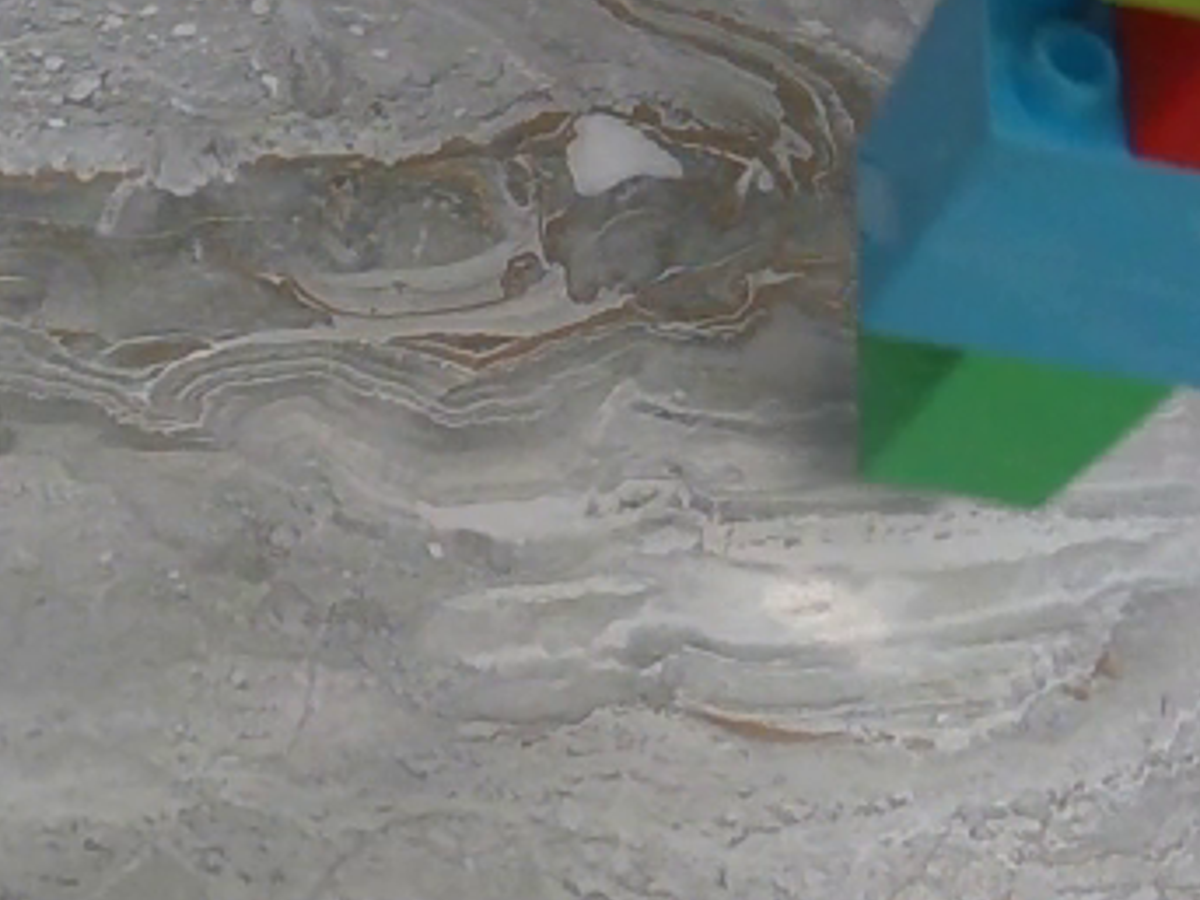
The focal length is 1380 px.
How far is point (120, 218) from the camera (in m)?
0.234
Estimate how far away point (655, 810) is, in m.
0.211
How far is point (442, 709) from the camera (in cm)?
21.2
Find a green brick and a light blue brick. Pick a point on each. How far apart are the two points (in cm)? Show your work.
Green brick: pixel (956, 421), depth ≈ 20.7 cm
Light blue brick: pixel (1019, 236), depth ≈ 16.2 cm
Offset in the image plane ≈ 1.7 cm
Depth offset = 20.7 − 16.2 = 4.5 cm
Total distance = √(offset in the image plane² + depth offset²) = √(1.7² + 4.5²) = 4.8 cm
